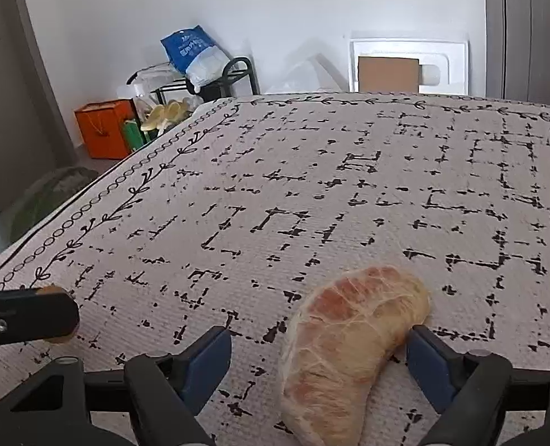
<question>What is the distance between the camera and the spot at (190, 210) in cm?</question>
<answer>around 28.2 cm</answer>
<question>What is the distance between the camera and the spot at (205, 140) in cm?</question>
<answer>around 37.9 cm</answer>
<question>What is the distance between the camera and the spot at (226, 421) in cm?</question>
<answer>around 14.9 cm</answer>
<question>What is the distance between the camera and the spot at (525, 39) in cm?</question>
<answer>around 119.6 cm</answer>
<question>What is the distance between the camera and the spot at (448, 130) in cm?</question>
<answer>around 30.9 cm</answer>
